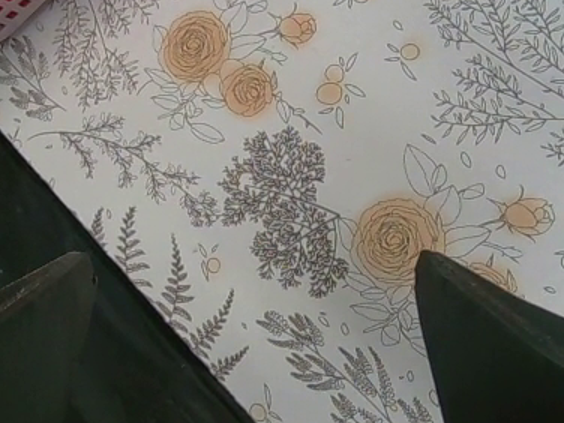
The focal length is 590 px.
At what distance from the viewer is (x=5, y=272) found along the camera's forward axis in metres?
0.336

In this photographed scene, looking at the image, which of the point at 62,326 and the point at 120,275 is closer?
the point at 62,326

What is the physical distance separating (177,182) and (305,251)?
0.255 ft

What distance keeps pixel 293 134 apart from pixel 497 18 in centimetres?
10.7

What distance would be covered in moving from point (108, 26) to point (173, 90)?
60 millimetres

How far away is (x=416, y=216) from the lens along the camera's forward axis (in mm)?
269

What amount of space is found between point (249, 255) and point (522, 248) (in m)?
0.124

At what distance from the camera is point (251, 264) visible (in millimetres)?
290

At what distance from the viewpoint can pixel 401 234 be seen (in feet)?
0.885

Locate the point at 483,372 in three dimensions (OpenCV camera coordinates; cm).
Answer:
(3.6, 2.9, 10.8)

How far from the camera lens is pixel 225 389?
0.956 ft

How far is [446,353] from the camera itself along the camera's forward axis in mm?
129

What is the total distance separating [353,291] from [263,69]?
119mm

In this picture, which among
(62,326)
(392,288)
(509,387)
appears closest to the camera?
(509,387)

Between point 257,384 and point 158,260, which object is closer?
point 257,384

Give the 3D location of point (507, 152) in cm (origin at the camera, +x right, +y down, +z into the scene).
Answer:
(9.8, -2.6, 26.0)

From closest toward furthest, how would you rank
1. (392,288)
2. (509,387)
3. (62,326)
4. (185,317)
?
(509,387) < (62,326) < (392,288) < (185,317)

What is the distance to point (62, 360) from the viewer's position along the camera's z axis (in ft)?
0.411

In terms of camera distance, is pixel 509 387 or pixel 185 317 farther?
pixel 185 317

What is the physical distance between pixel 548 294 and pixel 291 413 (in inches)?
4.91

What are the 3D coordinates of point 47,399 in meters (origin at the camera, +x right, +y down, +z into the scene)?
(-0.047, 0.038, 0.117)

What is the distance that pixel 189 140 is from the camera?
1.007 ft

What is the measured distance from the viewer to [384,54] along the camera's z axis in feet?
0.919
